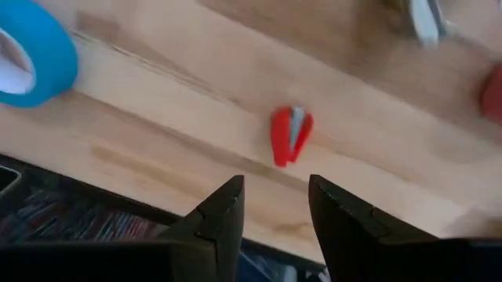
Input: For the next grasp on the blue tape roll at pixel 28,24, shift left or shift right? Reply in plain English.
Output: The blue tape roll at pixel 28,24 lies to the gripper's left.
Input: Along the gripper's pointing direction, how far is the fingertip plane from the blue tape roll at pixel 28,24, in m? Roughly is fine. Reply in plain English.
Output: The forward distance from the fingertips along the approach axis to the blue tape roll at pixel 28,24 is 0.06 metres.
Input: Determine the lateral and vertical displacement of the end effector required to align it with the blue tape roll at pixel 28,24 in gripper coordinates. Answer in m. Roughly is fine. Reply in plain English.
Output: To line the gripper up with the blue tape roll at pixel 28,24 in its own frame, it should move 0.14 metres left and 0.07 metres up.
